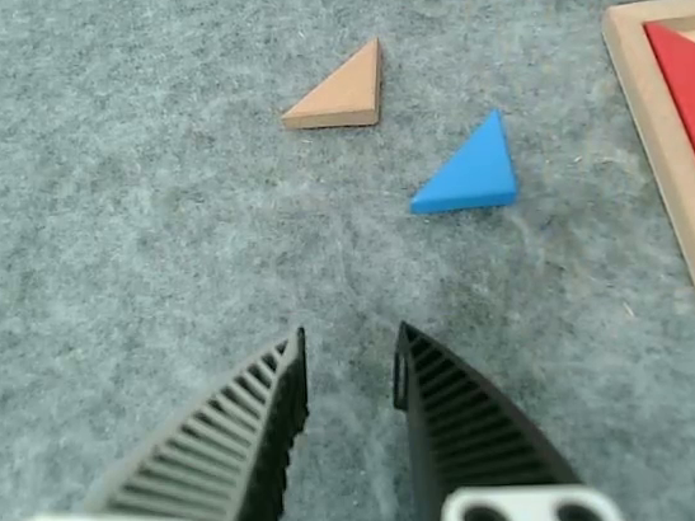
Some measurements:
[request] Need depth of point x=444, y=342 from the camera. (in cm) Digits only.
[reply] 17.2
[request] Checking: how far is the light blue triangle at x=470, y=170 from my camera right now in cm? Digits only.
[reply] 18.6
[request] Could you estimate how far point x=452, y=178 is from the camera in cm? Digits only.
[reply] 18.5
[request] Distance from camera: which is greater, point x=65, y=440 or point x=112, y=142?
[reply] point x=112, y=142
